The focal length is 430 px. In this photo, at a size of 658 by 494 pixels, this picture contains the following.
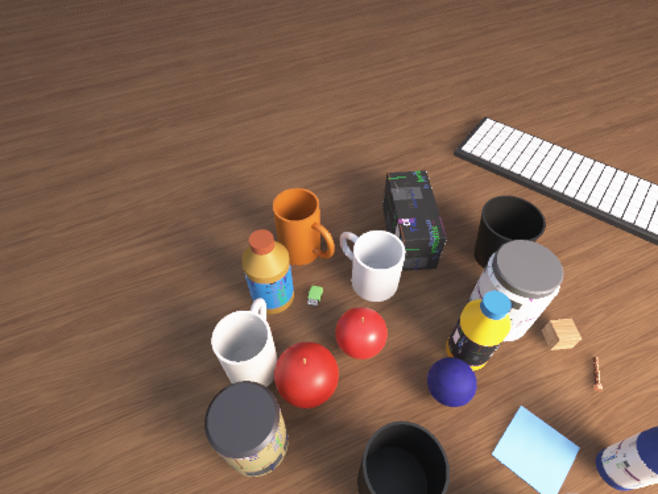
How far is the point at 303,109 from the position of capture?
2.946 feet

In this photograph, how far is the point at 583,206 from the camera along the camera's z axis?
2.339 feet

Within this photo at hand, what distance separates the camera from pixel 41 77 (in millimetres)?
977

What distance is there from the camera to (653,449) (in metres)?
0.404

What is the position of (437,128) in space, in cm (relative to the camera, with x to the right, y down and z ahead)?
(21.6, -23.7, 85.9)

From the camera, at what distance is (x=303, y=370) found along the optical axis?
485 mm

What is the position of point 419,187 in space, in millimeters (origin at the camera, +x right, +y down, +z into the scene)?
(138, -90, 651)

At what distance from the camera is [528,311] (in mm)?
508

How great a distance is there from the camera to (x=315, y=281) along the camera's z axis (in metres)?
0.641

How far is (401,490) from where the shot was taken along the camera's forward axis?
0.470m

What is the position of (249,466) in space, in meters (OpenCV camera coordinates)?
(-0.081, 0.224, 0.432)

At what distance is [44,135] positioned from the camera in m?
0.852
